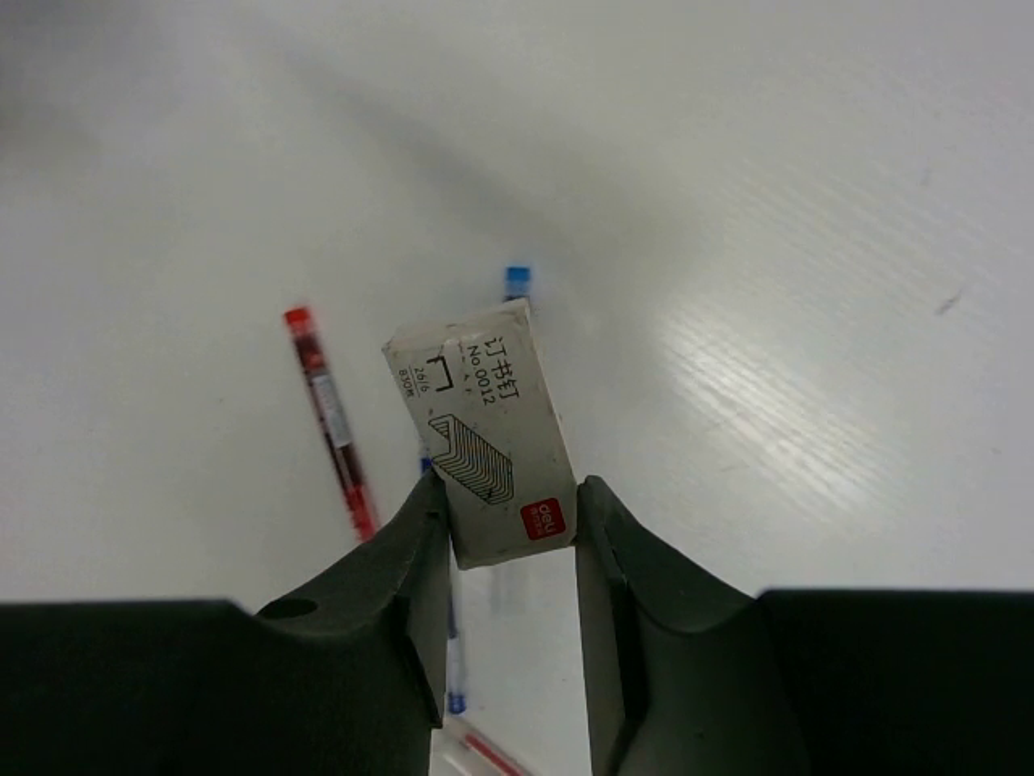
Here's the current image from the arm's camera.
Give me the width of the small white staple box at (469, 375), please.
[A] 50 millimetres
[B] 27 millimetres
B
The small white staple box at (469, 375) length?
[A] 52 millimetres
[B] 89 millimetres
A
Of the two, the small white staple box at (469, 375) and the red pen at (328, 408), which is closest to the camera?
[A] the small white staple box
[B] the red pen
A
